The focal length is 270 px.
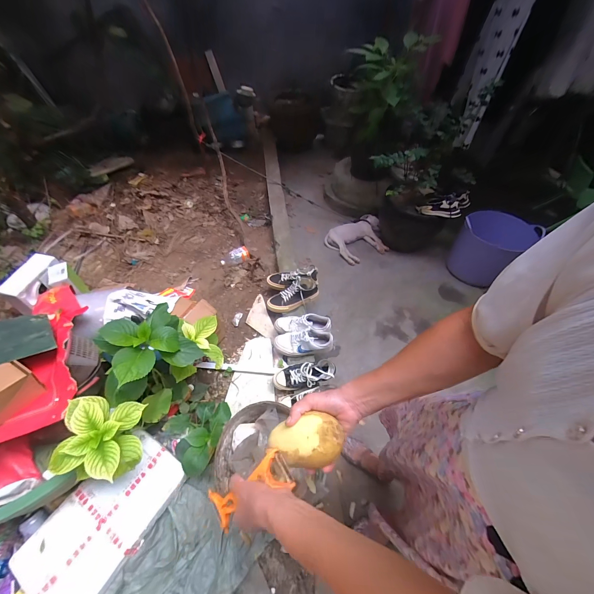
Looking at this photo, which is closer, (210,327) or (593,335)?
(593,335)

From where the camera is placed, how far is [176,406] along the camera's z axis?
1.047 m

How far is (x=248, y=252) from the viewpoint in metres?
1.642

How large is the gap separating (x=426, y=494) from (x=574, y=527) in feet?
1.793

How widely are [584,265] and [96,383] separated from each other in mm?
1277

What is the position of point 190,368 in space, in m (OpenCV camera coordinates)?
(-0.377, 0.252, 0.940)

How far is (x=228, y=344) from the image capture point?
133.1cm

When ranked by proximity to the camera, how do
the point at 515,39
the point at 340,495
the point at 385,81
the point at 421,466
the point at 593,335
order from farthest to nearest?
the point at 515,39
the point at 385,81
the point at 340,495
the point at 421,466
the point at 593,335

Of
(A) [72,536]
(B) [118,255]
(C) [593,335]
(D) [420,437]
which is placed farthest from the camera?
(B) [118,255]

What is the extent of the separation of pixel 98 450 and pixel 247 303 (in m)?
0.884

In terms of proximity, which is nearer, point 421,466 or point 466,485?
point 466,485

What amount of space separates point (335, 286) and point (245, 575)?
1.377m

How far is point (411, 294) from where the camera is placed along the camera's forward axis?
5.489ft

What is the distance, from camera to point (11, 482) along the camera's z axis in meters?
0.840

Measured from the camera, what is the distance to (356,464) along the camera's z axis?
109.2cm

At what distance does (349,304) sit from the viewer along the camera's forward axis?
5.507 ft

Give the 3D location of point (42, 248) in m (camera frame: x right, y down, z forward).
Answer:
(-1.569, -0.300, 1.629)

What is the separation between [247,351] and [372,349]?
0.671m

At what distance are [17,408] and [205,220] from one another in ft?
4.308

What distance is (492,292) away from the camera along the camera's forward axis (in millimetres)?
322

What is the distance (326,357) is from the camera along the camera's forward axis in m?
1.412

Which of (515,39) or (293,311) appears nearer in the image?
(293,311)

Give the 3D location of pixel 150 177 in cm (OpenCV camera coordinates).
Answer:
(-109.1, -88.6, 197.1)
